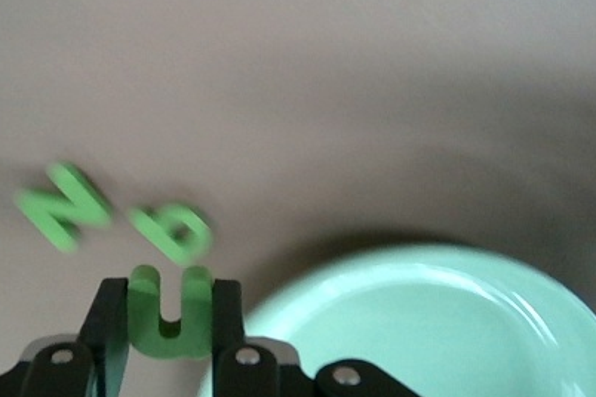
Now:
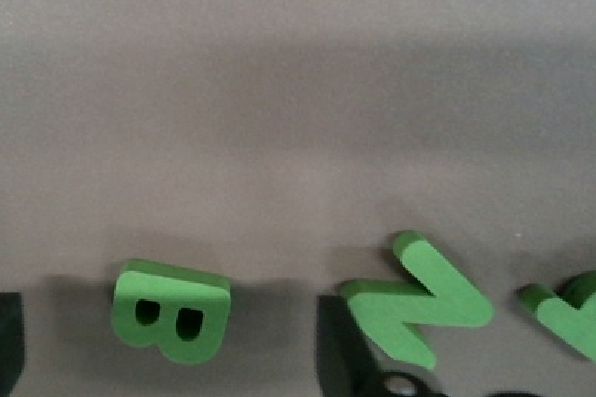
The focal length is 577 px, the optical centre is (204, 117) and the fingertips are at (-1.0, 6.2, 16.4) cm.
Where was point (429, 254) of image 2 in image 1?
[68, 177]
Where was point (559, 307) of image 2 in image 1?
[145, 219]
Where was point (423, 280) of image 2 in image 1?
[66, 193]
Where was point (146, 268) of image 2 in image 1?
out of view
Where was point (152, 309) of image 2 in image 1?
out of view
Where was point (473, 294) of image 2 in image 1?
[95, 205]
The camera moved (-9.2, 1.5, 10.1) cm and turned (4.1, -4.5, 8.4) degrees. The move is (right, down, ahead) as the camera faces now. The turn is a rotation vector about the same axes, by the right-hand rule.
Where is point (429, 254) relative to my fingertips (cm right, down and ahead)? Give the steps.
Match in image 1: (68, 177)
Lens distortion: small
Without the rotation = (68, 177) rotated by (-4.1, 4.5, -8.4) degrees = (127, 234)
Shift in x = 127 − 429 = -302 px
Pixels from centre = 127 − 204 = -77 px
Depth = (focal length × move right − pixels from centre × move ahead) ÷ shift = (577 × (-9.2) − (-77) × 10.1) ÷ (-302) = (-5308.4 − (-777.7)) ÷ (-302) = -4530.7 ÷ (-302) = 15.0 cm
Right of the camera = (x − centre x) × depth ÷ focal length = (429 − 204) × 15.0 ÷ 577 = 5.8 cm
Down from the camera = (y − centre y) × depth ÷ focal length = (254 − 117) × 15.0 ÷ 577 = 3.6 cm
Offset = (right, down, depth) − fingertips = (5.8, 3.6, 15.0) − (-1.0, 6.2, 16.4) = (6.8, -2.6, -1.4) cm
Between the fingers? no
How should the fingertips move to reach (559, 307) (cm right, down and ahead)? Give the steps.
Match in image 1: (145, 219)
Lens distortion: small
Without the rotation = (145, 219) rotated by (-4.1, 4.5, -8.4) degrees = (209, 266)
Shift in x = 209 − 559 = -350 px
Pixels from centre = 209 − 204 = 5 px
Depth = (focal length × move right − pixels from centre × move ahead) ÷ shift = (577 × (-9.2) − 5 × 10.1) ÷ (-350) = (-5308.4 − 50.5) ÷ (-350) = -5358.9 ÷ (-350) = 15.3 cm
Right of the camera = (x − centre x) × depth ÷ focal length = (559 − 204) × 15.3 ÷ 577 = 9.4 cm
Down from the camera = (y − centre y) × depth ÷ focal length = (307 − 117) × 15.3 ÷ 577 = 5.0 cm
Offset = (right, down, depth) − fingertips = (9.4, 5.0, 15.3) − (-1.0, 6.2, 16.4) = (10.4, -1.2, -1.1) cm
Between the fingers? no
